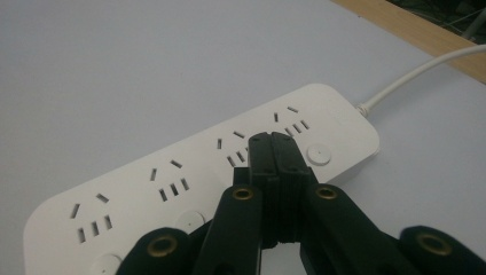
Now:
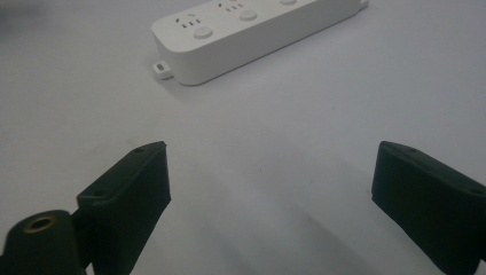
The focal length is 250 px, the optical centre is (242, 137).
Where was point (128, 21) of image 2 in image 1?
[36, 118]
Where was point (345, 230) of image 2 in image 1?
out of view
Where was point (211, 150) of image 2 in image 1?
out of view
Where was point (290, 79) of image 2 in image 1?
out of view
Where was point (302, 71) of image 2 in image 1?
out of view
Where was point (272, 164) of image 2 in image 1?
out of view
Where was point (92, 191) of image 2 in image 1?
on the gripper
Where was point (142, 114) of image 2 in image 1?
out of view
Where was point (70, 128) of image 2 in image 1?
out of view
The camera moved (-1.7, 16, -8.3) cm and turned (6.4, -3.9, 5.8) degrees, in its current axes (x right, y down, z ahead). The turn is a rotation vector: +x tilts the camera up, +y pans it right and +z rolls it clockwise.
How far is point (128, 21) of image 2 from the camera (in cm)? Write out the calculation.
In image 1: (36, 118)
Lens distortion: small
Without the rotation = (36, 118) rotated by (-6.4, 3.9, -5.8) degrees = (63, 165)
Shift in y = 165 − 21 = 144 px
Pixels from centre = 165 − 137 = 28 px
Depth = (focal length × move down − pixels from centre × move ahead) ÷ shift = (250 × 16 − 28 × (-8.3)) ÷ 144 = (4000 − (-232.4)) ÷ 144 = 4232.4 ÷ 144 = 29.4 cm
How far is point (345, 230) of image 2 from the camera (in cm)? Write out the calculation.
In image 1: out of view, so can't triangulate
Depth ≈ 12.1 cm
